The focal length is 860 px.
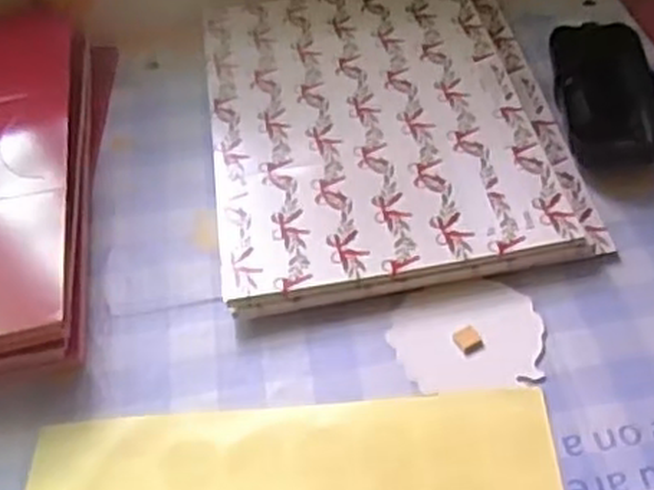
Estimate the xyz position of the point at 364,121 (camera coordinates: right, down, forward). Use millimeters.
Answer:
(21, -70, 486)

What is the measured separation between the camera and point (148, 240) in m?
0.46

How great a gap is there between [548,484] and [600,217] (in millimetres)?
153

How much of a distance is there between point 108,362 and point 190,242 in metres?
0.08

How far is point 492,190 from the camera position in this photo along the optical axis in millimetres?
437

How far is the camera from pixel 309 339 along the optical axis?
1.325 ft

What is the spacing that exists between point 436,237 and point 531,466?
4.81 inches

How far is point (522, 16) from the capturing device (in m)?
0.57

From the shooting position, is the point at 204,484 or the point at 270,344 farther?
the point at 270,344

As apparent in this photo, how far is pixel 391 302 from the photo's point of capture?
41.2 cm

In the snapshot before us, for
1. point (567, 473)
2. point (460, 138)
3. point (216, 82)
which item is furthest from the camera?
point (216, 82)

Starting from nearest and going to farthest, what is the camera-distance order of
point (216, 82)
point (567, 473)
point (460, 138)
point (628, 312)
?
1. point (567, 473)
2. point (628, 312)
3. point (460, 138)
4. point (216, 82)

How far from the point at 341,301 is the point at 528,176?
12.0 cm

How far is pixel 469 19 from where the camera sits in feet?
1.78

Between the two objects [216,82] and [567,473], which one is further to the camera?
[216,82]

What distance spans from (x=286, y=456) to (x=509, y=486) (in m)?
0.09

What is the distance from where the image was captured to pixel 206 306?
1.393ft

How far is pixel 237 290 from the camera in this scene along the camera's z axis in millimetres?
408

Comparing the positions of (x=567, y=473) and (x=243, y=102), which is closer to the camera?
(x=567, y=473)

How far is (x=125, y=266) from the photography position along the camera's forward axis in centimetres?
44.8

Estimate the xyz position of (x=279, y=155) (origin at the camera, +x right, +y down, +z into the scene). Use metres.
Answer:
(-0.026, -0.049, 0.476)

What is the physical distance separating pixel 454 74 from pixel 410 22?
0.07m

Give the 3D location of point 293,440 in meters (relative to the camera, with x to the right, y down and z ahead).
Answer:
(-0.014, 0.083, 0.364)
